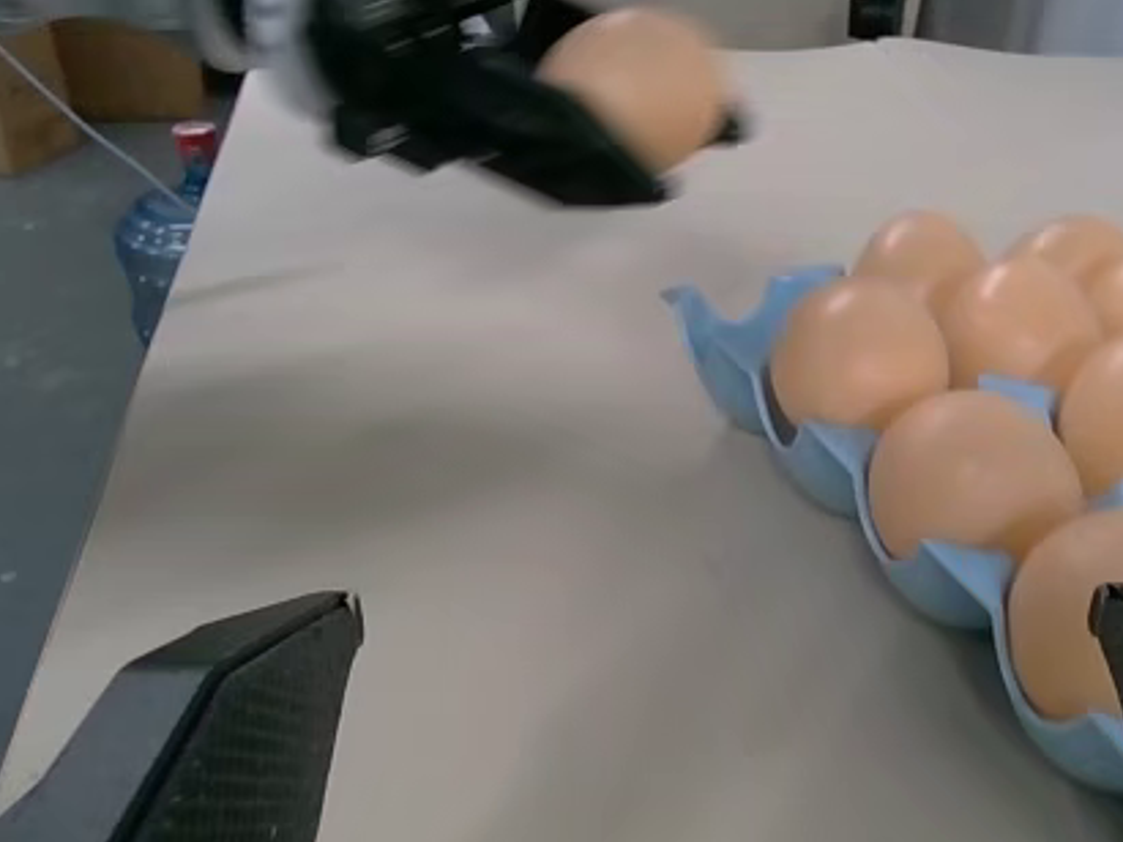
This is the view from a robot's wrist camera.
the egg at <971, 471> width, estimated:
4.0 cm.
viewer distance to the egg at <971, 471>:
20.5 cm.
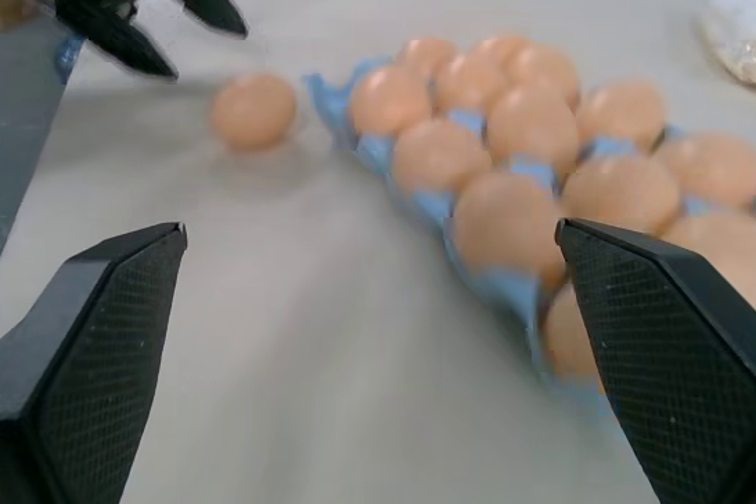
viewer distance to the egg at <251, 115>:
27.7 cm.
